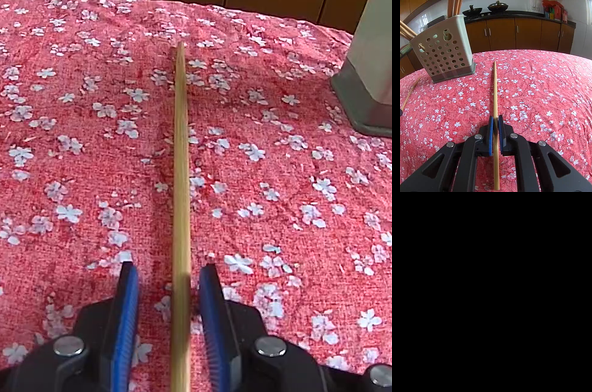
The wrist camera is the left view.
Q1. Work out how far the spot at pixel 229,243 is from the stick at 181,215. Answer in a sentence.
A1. In the real scene, the spot at pixel 229,243 and the stick at 181,215 are separated by 2.2 centimetres, point to point.

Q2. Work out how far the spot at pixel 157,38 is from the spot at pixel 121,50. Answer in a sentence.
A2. In the real scene, the spot at pixel 157,38 and the spot at pixel 121,50 are separated by 2.9 centimetres, point to point.

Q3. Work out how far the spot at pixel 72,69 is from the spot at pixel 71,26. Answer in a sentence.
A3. In the real scene, the spot at pixel 72,69 and the spot at pixel 71,26 are separated by 5.6 centimetres, point to point.

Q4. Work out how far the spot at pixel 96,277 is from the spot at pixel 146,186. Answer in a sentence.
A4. In the real scene, the spot at pixel 96,277 and the spot at pixel 146,186 are separated by 4.6 centimetres, point to point.

